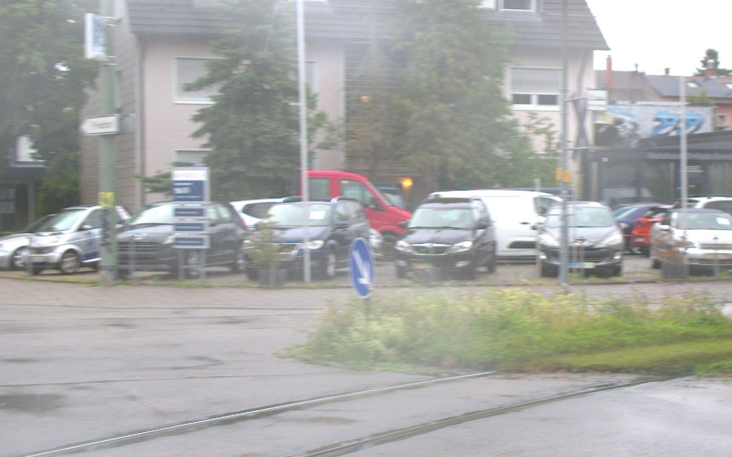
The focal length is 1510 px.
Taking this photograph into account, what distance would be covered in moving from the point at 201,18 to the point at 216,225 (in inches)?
780

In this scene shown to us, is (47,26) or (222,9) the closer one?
(47,26)

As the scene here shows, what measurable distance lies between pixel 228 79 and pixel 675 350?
2954 centimetres

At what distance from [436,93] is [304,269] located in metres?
18.2

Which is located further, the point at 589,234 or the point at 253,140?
the point at 253,140

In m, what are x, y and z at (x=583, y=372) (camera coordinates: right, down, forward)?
(1.92, 1.26, 13.33)

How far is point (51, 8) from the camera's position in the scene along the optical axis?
137ft

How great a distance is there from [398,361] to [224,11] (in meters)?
34.6

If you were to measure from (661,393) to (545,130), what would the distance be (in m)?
35.9

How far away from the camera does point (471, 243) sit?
97.0 feet

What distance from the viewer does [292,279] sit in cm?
2789

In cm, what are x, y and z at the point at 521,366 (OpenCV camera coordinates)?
(138, 122, 1341)

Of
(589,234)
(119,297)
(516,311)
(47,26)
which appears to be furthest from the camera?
(47,26)

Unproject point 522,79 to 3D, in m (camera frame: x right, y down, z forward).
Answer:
(5.24, -4.97, 50.65)

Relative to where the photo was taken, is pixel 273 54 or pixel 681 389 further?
pixel 273 54

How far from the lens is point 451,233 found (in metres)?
29.8

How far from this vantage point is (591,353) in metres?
14.4

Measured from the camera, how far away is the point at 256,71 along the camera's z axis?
1676 inches

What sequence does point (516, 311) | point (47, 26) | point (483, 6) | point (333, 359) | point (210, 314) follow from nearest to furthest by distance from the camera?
1. point (333, 359)
2. point (516, 311)
3. point (210, 314)
4. point (47, 26)
5. point (483, 6)

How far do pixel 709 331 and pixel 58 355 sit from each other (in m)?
6.96

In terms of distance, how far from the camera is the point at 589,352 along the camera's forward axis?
14.6 metres

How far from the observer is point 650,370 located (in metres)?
13.3

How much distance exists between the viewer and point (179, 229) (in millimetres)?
30001
